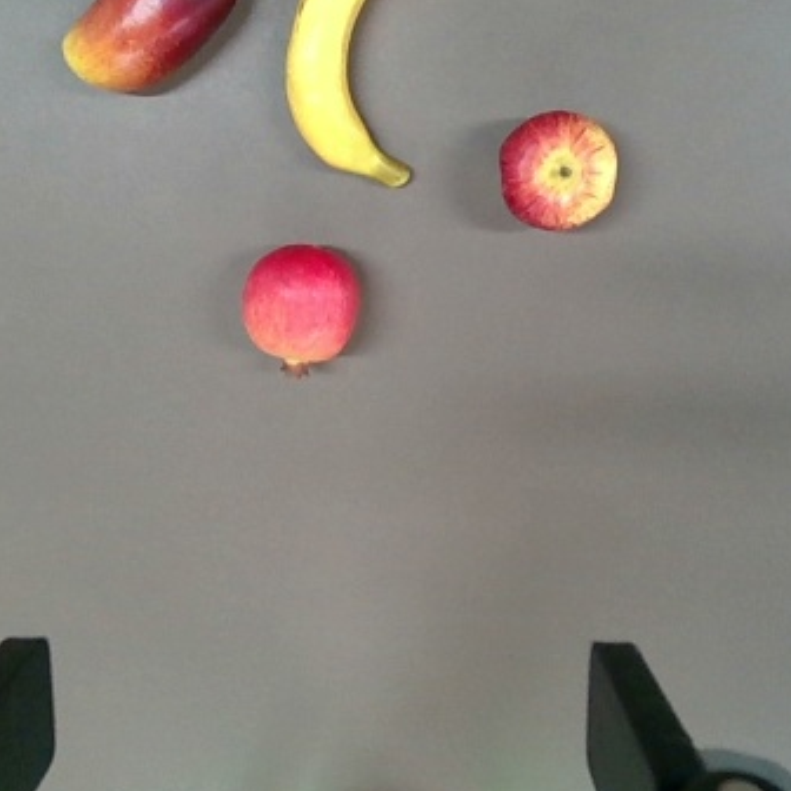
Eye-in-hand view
The gap from the gripper tips to the apple at [559, 168] is around 43.5 cm.
